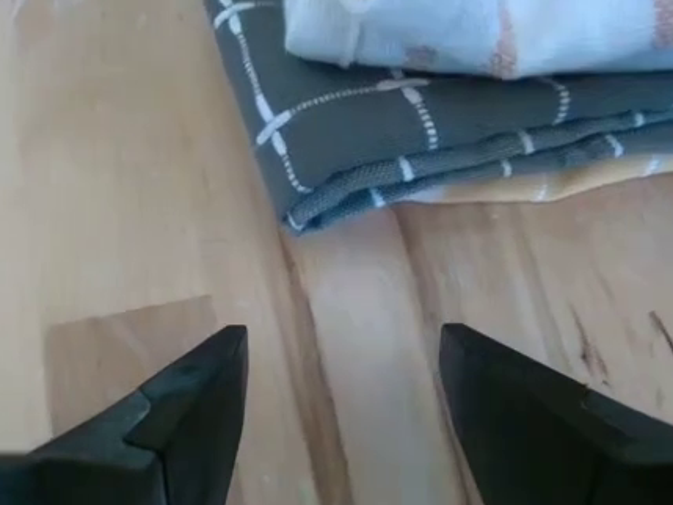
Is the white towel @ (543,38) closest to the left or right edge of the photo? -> Right.
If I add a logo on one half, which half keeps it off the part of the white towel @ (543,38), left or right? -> Left.
